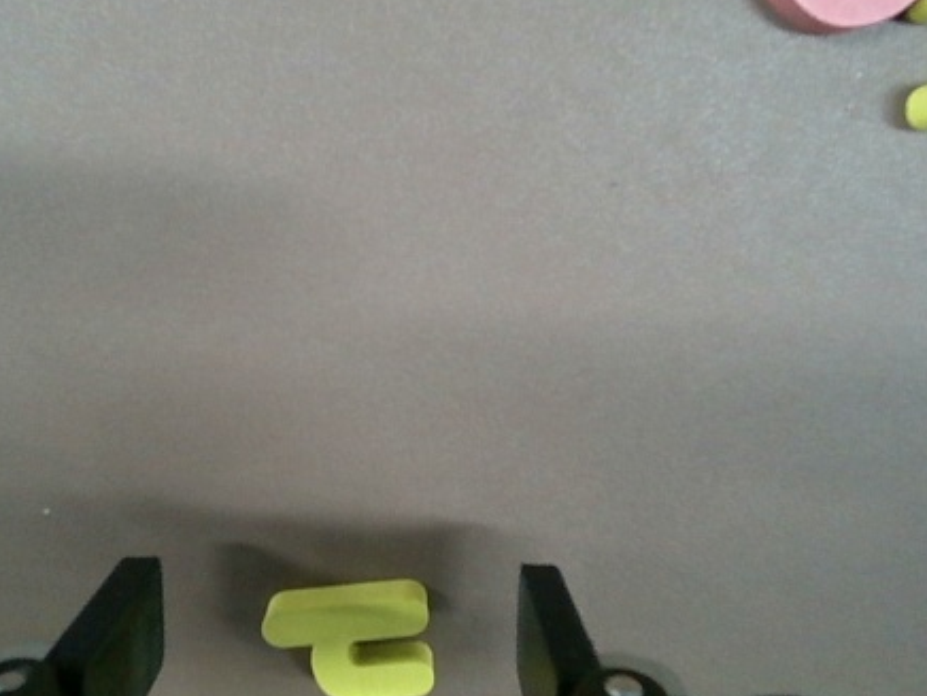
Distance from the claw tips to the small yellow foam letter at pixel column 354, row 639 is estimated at 0.5 cm.
